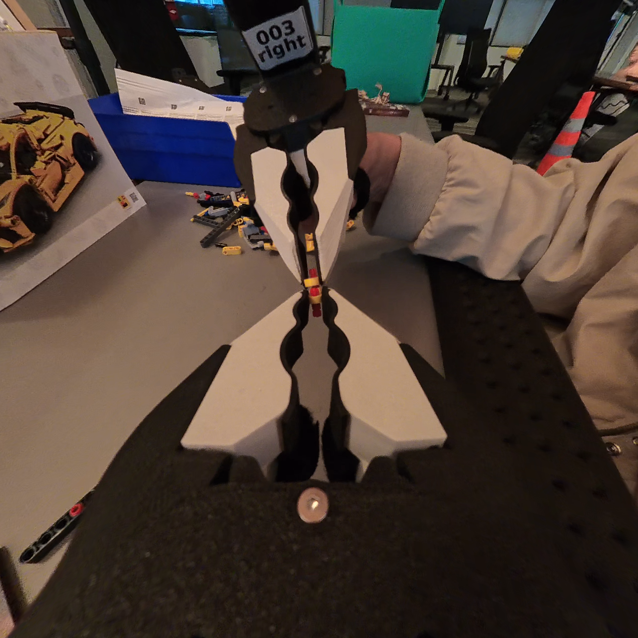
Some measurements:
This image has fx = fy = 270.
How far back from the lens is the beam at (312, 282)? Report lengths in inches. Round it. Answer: 6 inches
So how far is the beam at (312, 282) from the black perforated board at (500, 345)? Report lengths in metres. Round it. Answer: 0.19 metres
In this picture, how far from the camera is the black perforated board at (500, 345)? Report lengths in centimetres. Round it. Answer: 24 centimetres
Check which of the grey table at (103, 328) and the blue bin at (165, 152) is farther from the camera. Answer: the blue bin
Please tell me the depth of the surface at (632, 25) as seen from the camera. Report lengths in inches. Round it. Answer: 141 inches
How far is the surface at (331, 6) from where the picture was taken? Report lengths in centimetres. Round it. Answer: 479 centimetres
